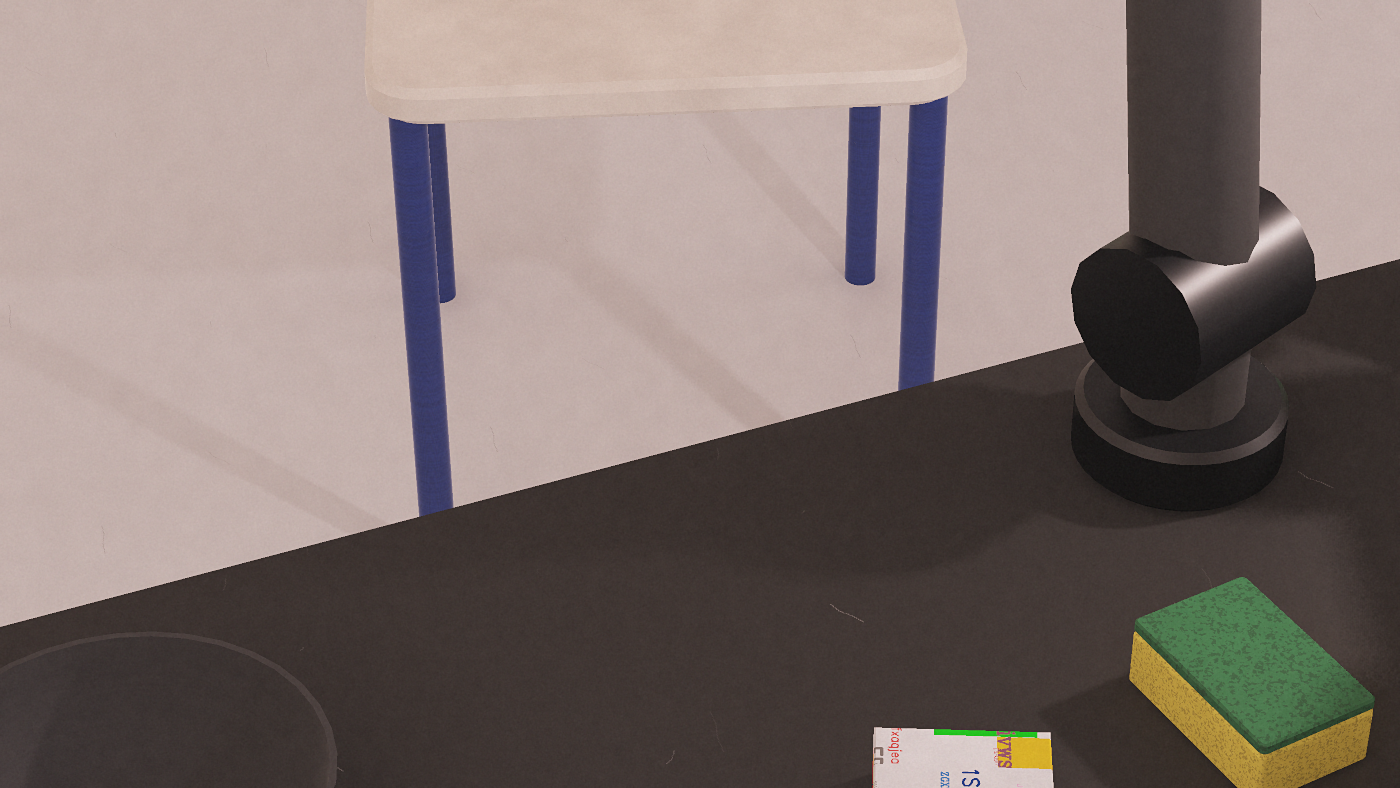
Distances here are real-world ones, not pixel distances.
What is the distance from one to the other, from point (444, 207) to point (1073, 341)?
0.567 metres

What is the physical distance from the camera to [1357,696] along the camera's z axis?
133.9 cm

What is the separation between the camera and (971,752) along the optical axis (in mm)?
1326

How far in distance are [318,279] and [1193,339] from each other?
5.126ft

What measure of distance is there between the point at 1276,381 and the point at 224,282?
60.44 inches

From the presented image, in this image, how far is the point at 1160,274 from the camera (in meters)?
1.423

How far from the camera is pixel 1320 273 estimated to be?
9.439 feet

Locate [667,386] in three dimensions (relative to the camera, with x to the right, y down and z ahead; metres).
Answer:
(-0.028, -0.007, 2.748)

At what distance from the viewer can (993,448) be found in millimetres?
1533

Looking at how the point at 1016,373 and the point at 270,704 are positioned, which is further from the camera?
the point at 1016,373

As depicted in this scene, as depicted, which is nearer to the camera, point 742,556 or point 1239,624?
point 1239,624

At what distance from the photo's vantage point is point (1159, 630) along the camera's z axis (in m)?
1.373

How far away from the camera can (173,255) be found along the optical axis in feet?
9.549

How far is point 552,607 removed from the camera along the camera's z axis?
4.731 ft

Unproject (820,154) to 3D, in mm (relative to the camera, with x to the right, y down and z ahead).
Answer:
(116, -230, 3039)

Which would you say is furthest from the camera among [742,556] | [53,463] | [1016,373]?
[53,463]

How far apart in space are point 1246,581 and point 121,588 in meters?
1.342

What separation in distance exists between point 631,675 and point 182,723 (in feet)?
0.653

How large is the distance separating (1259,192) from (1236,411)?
10.5 cm

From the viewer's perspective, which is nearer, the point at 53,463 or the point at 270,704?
the point at 270,704

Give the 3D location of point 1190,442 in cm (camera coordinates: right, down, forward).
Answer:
(22.9, 2.3, 147.9)

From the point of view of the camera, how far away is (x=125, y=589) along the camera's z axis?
2538mm

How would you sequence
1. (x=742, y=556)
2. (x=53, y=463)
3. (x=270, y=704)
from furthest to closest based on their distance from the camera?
1. (x=53, y=463)
2. (x=742, y=556)
3. (x=270, y=704)
